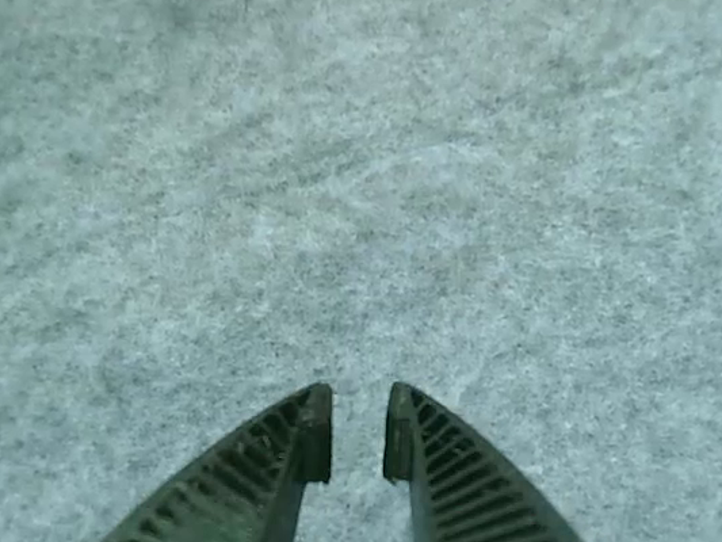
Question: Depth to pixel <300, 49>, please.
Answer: 17.8 cm

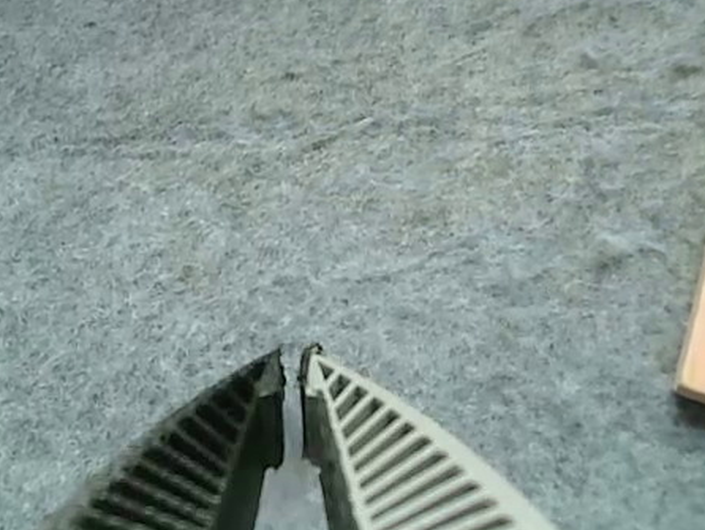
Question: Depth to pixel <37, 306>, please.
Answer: 20.3 cm

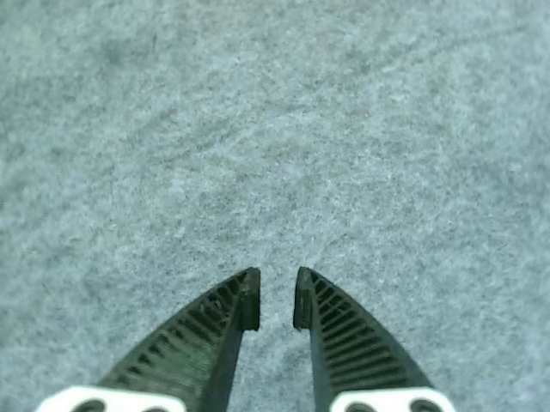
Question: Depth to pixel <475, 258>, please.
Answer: 15.2 cm

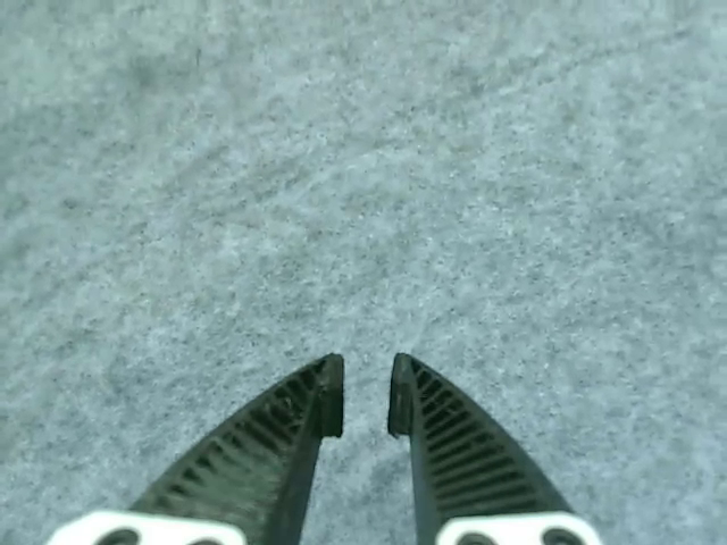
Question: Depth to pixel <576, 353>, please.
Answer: 15.2 cm

